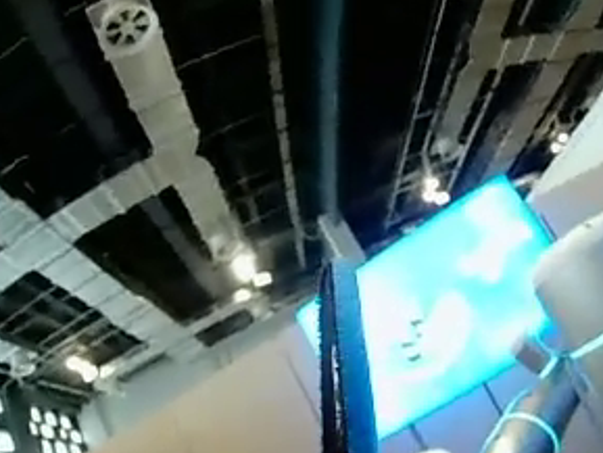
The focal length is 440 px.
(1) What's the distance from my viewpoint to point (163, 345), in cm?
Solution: 738.4 cm
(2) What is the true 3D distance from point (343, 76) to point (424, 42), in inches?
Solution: 41.7 in
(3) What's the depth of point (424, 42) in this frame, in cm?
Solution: 488.2 cm
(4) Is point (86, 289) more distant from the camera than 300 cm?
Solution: yep
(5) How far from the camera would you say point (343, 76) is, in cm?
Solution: 497.7 cm
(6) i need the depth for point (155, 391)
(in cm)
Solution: 749.3 cm
